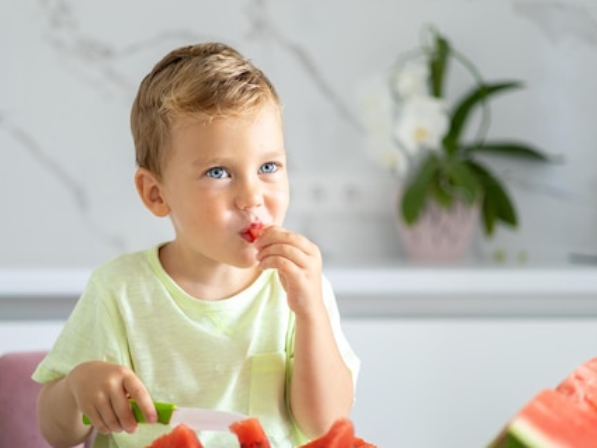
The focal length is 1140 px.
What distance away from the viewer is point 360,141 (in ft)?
10.1

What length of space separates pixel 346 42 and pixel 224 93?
175 centimetres

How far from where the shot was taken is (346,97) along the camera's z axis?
3.08 meters

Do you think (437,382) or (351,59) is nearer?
(437,382)

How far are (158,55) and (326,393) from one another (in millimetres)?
1809

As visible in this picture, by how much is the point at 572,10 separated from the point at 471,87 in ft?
1.17

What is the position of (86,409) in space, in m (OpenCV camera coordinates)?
(-0.22, 0.19, 1.17)

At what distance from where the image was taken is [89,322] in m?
1.52

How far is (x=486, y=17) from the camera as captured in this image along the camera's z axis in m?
3.14

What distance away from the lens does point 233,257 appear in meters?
1.41

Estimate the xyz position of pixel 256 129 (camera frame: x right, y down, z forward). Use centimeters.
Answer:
(-5, -11, 137)

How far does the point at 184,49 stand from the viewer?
150 cm

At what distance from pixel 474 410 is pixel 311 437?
121cm

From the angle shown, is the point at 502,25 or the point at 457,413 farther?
the point at 502,25

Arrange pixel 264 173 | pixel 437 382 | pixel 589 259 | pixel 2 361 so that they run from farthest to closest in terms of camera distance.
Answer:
pixel 589 259, pixel 437 382, pixel 2 361, pixel 264 173

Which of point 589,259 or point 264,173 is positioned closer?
point 264,173

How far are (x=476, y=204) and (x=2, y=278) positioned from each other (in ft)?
4.02

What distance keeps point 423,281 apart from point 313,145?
661 mm

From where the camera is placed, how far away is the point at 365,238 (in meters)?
3.09

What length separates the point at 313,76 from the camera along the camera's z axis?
3.07 m

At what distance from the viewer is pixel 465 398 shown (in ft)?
8.46

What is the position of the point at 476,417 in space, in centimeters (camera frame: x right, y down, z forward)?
(40, 44, 258)

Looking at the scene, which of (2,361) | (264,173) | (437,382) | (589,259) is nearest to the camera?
(264,173)
